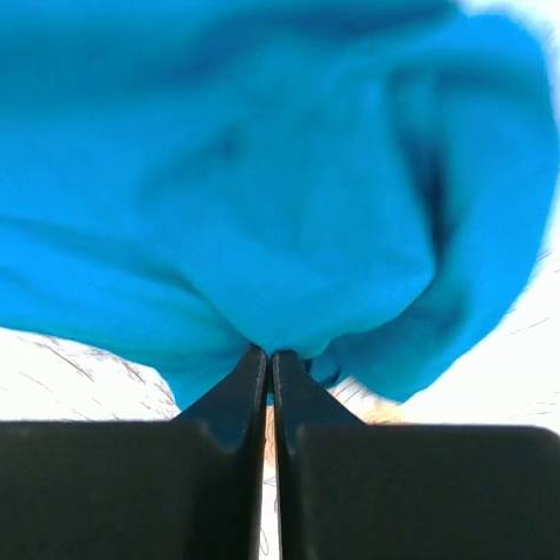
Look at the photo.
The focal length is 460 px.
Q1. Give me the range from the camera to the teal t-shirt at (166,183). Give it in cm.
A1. Approx. 19.7 centimetres

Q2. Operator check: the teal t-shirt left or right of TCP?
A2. Left

